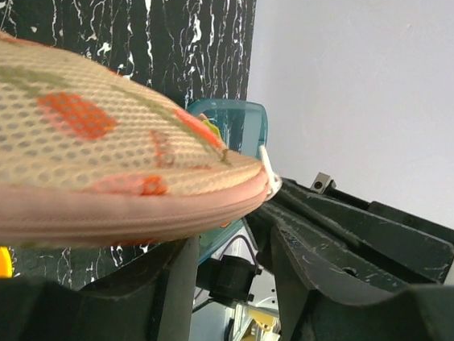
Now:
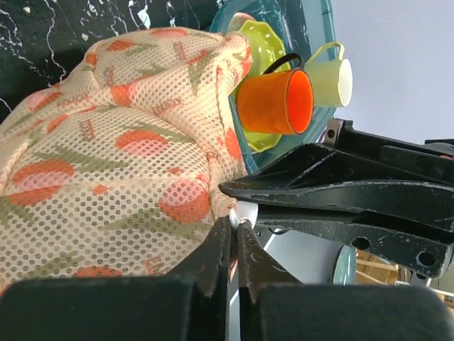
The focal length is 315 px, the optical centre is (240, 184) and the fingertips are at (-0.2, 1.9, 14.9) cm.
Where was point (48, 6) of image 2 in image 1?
[53, 36]
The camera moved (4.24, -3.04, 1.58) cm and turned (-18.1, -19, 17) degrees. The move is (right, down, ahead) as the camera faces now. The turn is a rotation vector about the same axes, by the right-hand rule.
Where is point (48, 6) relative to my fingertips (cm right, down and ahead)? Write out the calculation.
Match in image 1: (53, 36)
Lens distortion: small
With the camera's turn undone = (53, 36) rotated by (18.1, 19, -17) degrees = (106, -18)
Shift in x = 106 − 48 = 58 px
Pixels from centre = 106 − 240 = -134 px
Depth = (focal length × move right − pixels from centre × move ahead) / shift = (315 × 4.24 − (-134) × 1.58) / 58 = (1335.6 − (-211.72)) / 58 = 1547.32 / 58 = 26.7 cm
Right of the camera ≈ -16.5 cm
Down from the camera ≈ -15.3 cm
Offset = (right, down, depth) − fingertips = (-16.5, -15.3, 26.7) − (-0.2, 1.9, 14.9) = (-16.3, -17.2, 11.8) cm
Would the fingertips close on that exact spot? no
